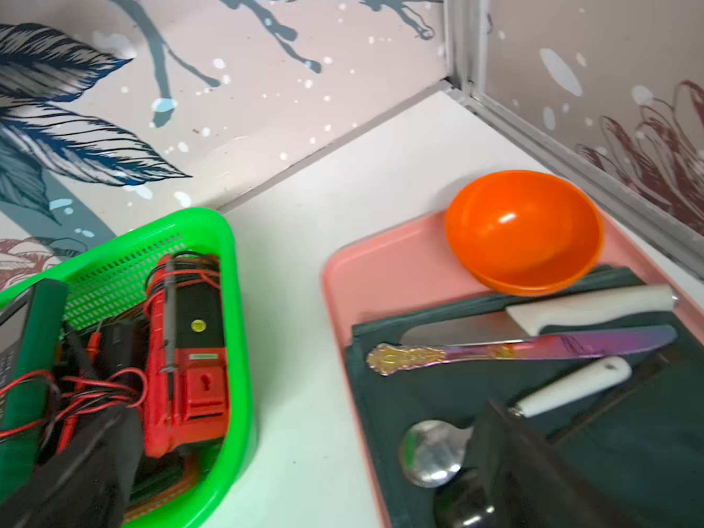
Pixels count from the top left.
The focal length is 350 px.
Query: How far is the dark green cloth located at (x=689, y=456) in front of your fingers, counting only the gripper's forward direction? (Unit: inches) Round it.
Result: Approximately 3 inches.
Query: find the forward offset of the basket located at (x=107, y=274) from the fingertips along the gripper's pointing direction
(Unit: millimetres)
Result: Still 273 millimetres.
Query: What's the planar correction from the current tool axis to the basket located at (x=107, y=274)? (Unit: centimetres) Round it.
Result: In the gripper's own frame, pointing the fingers straight at the basket located at (x=107, y=274) calls for a shift of 23 centimetres to the left and 15 centimetres down.
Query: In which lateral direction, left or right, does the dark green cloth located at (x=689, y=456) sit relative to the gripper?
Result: From what I can see, right.
